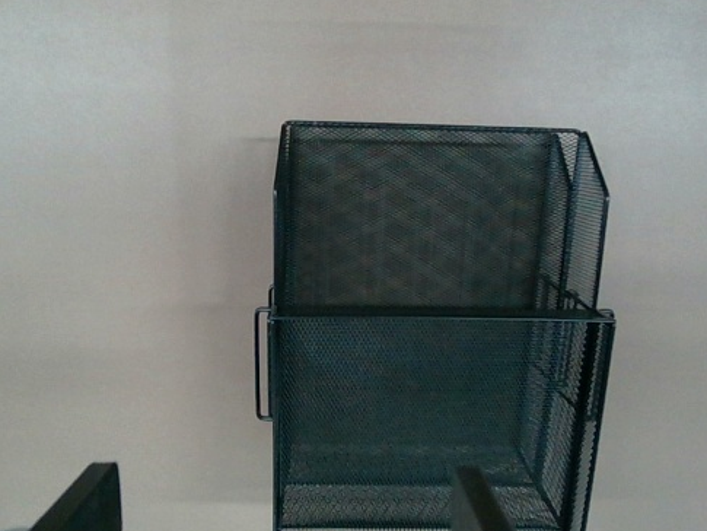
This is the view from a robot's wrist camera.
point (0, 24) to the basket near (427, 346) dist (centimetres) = 48.7
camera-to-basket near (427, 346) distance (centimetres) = 56.0
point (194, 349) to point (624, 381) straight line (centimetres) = 43.7
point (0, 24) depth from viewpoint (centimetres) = 48.0
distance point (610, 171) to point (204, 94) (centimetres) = 38.1
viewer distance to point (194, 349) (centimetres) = 55.2
